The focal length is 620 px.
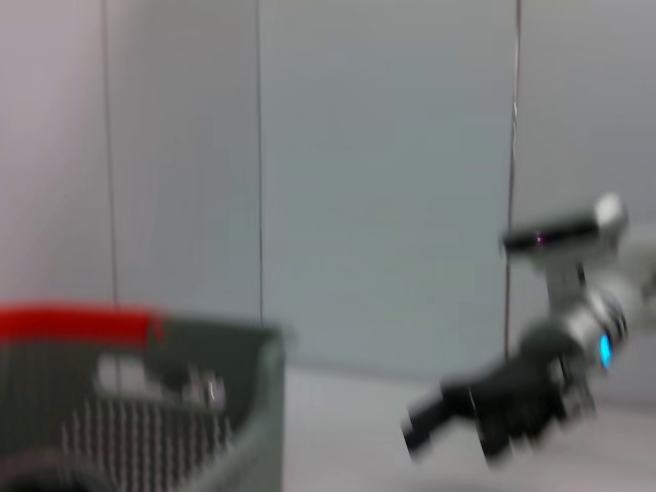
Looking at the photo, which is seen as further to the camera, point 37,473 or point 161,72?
point 161,72

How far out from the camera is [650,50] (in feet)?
2.70

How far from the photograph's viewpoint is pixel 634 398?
845mm

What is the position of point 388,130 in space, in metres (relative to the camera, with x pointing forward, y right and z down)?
(0.959, 0.103, -0.184)

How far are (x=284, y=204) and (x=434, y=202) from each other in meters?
0.24

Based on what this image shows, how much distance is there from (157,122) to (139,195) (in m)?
0.10

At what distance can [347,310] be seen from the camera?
3.275ft

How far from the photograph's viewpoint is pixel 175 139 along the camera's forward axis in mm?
774

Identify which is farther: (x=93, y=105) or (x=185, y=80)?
(x=185, y=80)

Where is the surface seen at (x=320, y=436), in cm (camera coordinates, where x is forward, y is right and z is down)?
(73.4, -0.2, 21.8)

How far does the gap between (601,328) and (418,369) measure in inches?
18.87

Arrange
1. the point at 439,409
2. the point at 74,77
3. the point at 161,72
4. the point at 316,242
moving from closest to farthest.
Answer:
the point at 439,409 → the point at 74,77 → the point at 161,72 → the point at 316,242

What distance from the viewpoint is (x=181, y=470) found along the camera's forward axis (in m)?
0.47

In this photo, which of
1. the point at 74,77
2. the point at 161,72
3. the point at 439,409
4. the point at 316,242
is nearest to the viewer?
the point at 439,409

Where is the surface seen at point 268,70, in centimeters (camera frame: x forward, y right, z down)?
(100.6, -8.6, -29.0)

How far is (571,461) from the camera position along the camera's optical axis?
0.67 meters

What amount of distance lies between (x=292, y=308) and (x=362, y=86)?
1.215ft

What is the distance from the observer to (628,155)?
84.6cm

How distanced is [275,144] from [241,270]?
21.7 centimetres

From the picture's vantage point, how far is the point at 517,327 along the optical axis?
92.1 cm

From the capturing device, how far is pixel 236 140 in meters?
0.94

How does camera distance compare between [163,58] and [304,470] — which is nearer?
[304,470]

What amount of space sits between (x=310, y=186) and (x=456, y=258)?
10.18 inches
